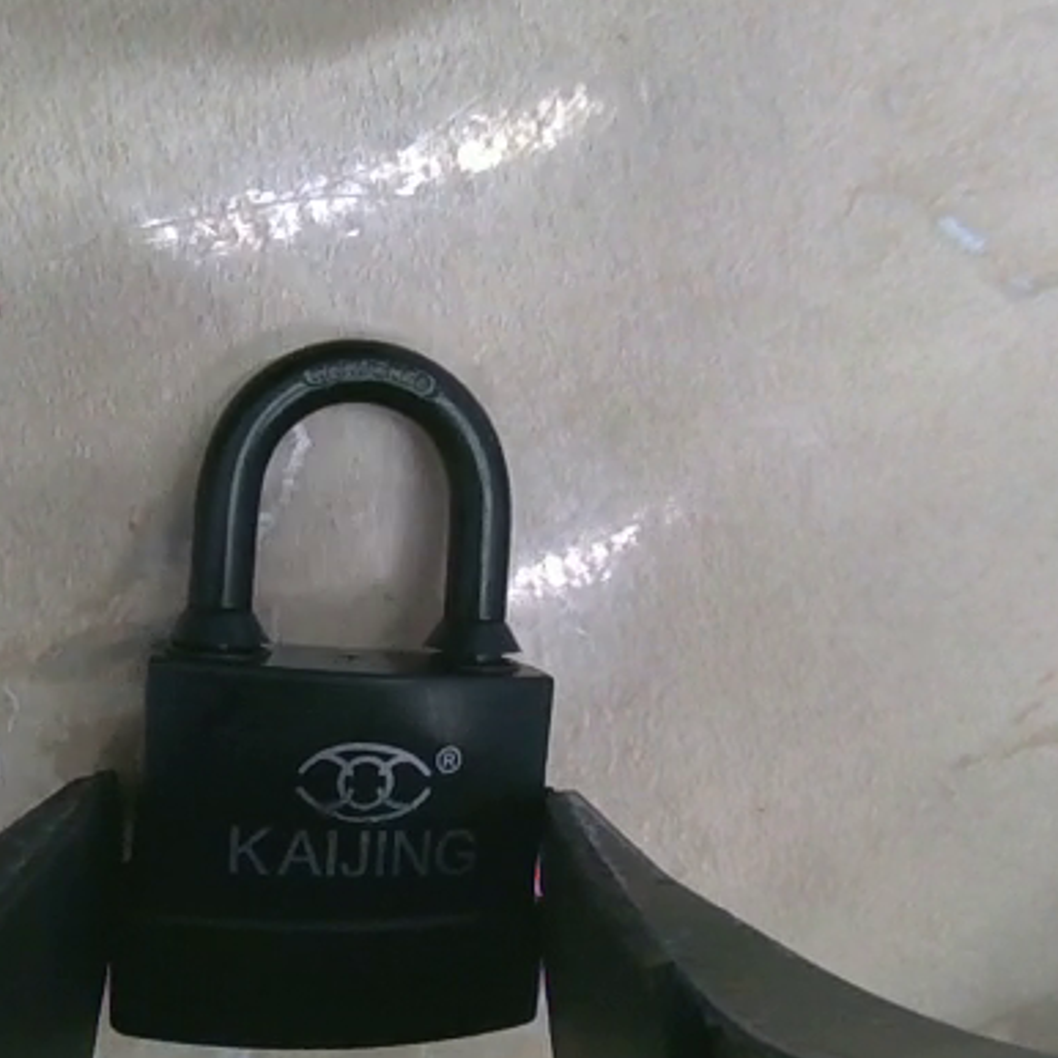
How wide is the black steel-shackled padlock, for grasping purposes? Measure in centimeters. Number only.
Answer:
5.0
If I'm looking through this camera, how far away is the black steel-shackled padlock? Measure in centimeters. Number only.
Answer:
13.0
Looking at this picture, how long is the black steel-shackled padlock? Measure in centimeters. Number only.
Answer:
8.8
